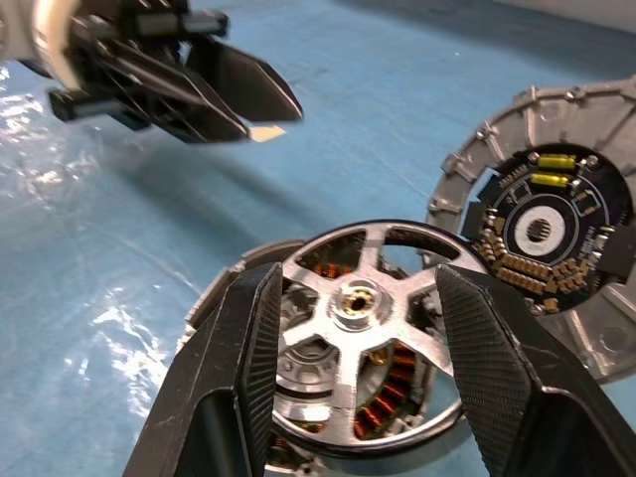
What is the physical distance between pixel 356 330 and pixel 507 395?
0.166 feet

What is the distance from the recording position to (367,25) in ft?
1.559

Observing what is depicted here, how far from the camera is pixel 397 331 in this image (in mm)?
110

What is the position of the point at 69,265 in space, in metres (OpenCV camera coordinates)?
(-0.135, 0.014, 0.215)

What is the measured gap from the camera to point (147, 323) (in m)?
0.188

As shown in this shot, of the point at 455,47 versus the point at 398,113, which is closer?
the point at 398,113

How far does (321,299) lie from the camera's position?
0.398 ft

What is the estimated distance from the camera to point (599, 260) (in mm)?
105

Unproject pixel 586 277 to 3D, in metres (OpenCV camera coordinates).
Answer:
(0.078, 0.010, 0.109)

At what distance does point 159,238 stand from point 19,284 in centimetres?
7.5

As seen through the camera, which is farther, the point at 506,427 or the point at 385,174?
the point at 385,174

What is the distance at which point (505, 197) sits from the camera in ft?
0.448

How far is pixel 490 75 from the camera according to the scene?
1.234 feet

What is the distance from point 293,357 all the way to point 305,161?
0.563 feet

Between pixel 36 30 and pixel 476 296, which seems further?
pixel 36 30

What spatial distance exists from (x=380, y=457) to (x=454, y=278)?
0.151 ft

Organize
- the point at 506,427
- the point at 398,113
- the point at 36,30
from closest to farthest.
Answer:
the point at 506,427 → the point at 36,30 → the point at 398,113

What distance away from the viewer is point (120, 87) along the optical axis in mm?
164

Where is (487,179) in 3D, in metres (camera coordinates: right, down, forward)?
(0.065, -0.023, 0.144)

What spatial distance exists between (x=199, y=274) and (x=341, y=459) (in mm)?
136

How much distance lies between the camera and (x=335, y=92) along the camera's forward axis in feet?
1.162

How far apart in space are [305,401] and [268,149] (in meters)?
0.203

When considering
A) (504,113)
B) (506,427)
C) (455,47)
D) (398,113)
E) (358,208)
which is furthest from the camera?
(455,47)
